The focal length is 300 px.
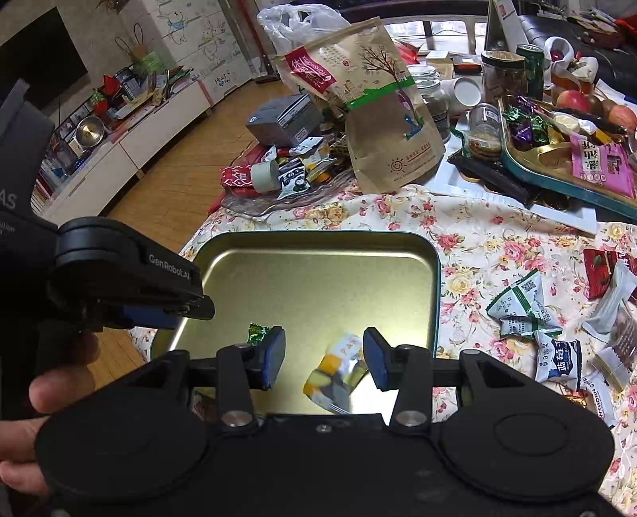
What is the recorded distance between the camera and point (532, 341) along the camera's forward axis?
23.4cm

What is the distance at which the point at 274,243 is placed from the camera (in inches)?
15.44

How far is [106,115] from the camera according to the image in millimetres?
1533

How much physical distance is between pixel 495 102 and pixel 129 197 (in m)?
1.911

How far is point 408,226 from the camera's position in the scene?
362 mm

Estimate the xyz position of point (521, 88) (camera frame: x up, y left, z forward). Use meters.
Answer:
(0.310, -0.352, 0.381)

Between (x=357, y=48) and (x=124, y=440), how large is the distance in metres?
0.457

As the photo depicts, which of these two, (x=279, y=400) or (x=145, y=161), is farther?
(x=145, y=161)

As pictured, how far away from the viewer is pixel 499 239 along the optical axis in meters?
0.314

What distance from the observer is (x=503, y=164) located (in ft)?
1.143

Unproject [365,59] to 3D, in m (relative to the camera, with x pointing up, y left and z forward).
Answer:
(0.279, -0.054, 0.341)

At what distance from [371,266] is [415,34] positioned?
2.788 metres

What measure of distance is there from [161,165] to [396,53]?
1.787 meters

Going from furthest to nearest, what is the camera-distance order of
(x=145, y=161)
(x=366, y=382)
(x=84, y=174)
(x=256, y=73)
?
(x=256, y=73) > (x=145, y=161) > (x=84, y=174) > (x=366, y=382)

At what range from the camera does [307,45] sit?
1.065 feet

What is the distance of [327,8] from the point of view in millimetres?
339

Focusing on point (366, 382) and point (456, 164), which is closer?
point (366, 382)
